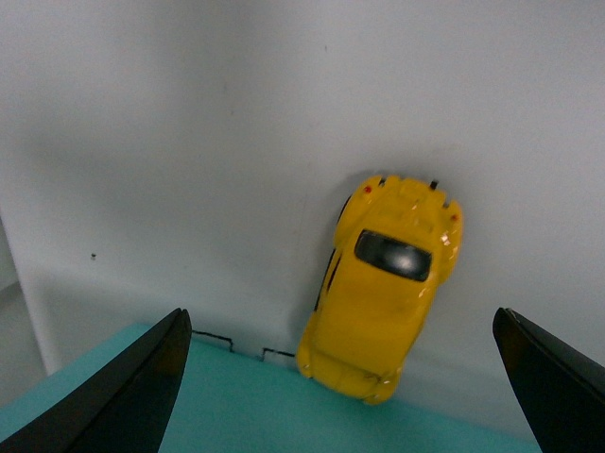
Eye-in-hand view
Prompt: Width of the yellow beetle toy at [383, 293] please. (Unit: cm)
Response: 3.7cm, roughly.

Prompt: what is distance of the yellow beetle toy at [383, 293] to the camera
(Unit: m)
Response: Approximately 0.123m.

